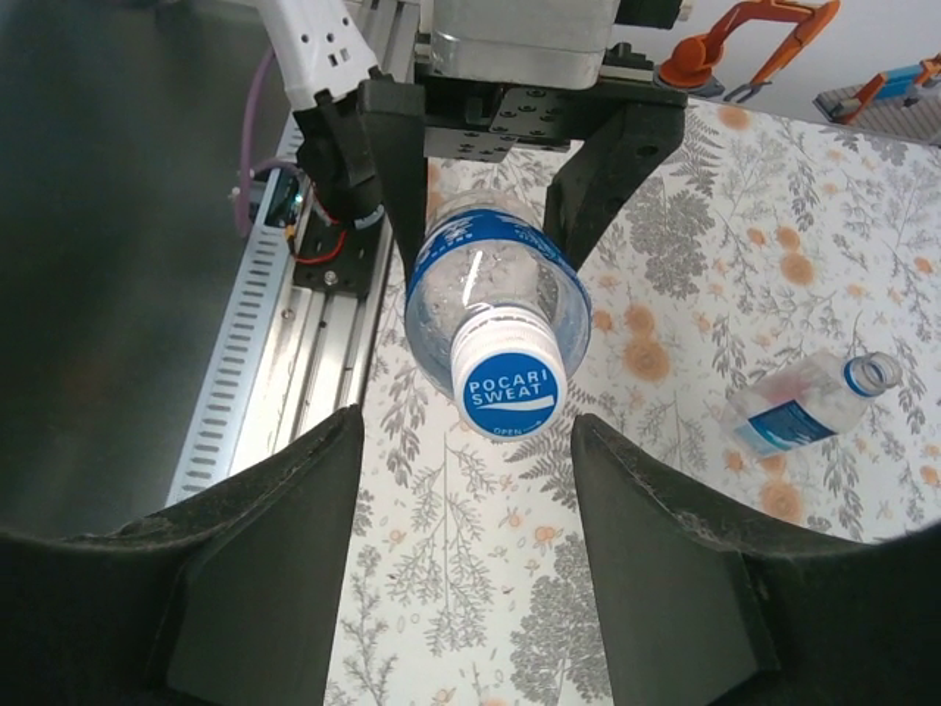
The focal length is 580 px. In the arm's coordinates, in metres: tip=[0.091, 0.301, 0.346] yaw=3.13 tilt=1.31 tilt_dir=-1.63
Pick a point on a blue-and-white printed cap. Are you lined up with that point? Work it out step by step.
Blue-and-white printed cap: at (507, 389)
Spot straight below the gripper: (466, 425)
Gap right in the picture ≈ 0.009 m
Gap up in the picture ≈ 0.008 m
Picture right, in the arm's axes = (cos(yaw), sin(yaw)) = (cos(3.13), sin(3.13)) = (-1.000, 0.012)
Picture up, in the arm's axes = (-sin(yaw), cos(yaw)) = (-0.012, -1.000)
Move = gap right * picture right + gap up * picture up = 0.009 * (-1.000, 0.012) + 0.008 * (-0.012, -1.000) = (-0.009, -0.008) m
Target = tip + move = (0.091, 0.301) + (-0.009, -0.008) = (0.082, 0.293) m
Distance to move = sqrt((-0.009)^2 + (-0.008)^2) = 0.012 m
Lined up (within 0.02 m)? 0.012 < 0.02, so yes
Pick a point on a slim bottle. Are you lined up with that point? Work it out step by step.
Slim bottle: at (807, 414)
Spot straight below the gripper: (466, 425)
Gap right in the picture ≈ 0.288 m
Gap up in the picture ≈ 0.094 m
Picture right, in the arm's axes = (cos(yaw), sin(yaw)) = (cos(3.13), sin(3.13)) = (-1.000, 0.012)
Picture up, in the arm's axes = (-sin(yaw), cos(yaw)) = (-0.012, -1.000)
Move = gap right * picture right + gap up * picture up = 0.288 * (-1.000, 0.012) + 0.094 * (-0.012, -1.000) = (-0.289, -0.091) m
Target = tip + move = (0.091, 0.301) + (-0.289, -0.091) = (-0.198, 0.210) m
Distance to move = sqrt((-0.289)^2 + (-0.091)^2) = 0.303 m
Lined up (within 0.02 m)? 0.303 >= 0.02, so no
